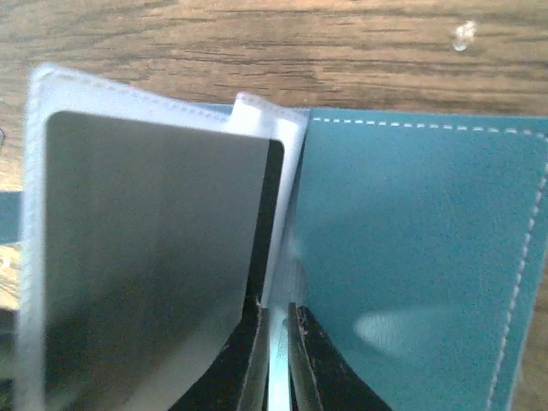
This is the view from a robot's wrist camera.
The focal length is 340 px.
Estimate the distance between the camera and the point at (283, 47). Use centimeters.

9.9 centimeters

distance from the point at (364, 298) to the point at (274, 306)? Use centimeters.

2.8 centimeters

What's the length of the vector from the point at (283, 47) to the point at (530, 175)? Use centimeters.

7.2 centimeters

What's the camera's distance to the point at (530, 175)? Use centimeters.

7.1 centimeters

Tell me the distance from the viewpoint to the point at (395, 222). Use centimeters.

8.4 centimeters

